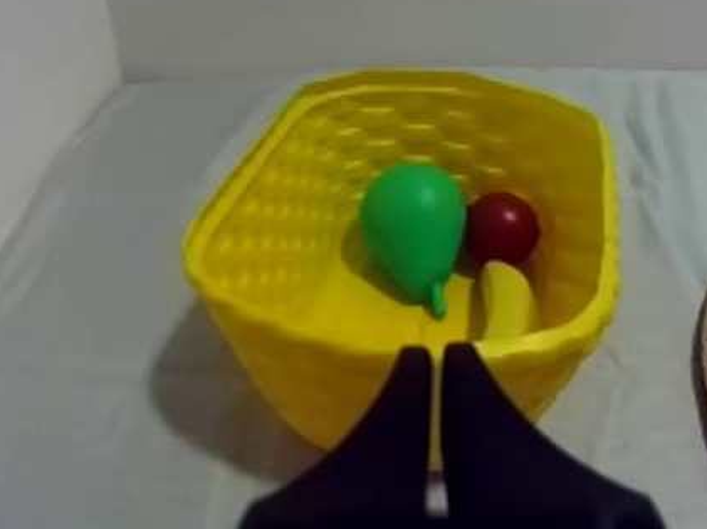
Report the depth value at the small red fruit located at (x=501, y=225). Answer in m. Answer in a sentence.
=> Along the camera's viewing axis, the small red fruit located at (x=501, y=225) is 0.384 metres out.
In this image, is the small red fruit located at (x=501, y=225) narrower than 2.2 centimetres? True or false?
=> False
